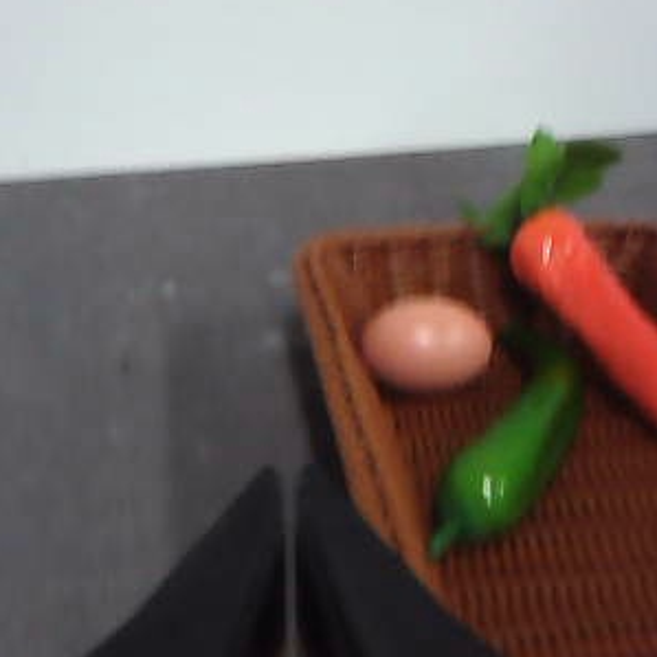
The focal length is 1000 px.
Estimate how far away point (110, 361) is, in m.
0.50
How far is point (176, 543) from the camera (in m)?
0.38
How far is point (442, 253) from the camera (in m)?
0.49
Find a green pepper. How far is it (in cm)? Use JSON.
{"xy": [497, 477], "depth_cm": 35.4}
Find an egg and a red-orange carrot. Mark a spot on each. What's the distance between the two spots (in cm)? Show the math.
Egg: pixel (429, 341), depth ≈ 43.6 cm
Red-orange carrot: pixel (554, 258), depth ≈ 45.6 cm
Difference across the image ≈ 7.0 cm
Depth difference = 45.6 - 43.6 = 2.0 cm
Distance = sqrt(difference across the image^2 + depth difference^2) = sqrt(7.0^2 + 2.0^2) = 7.3 cm
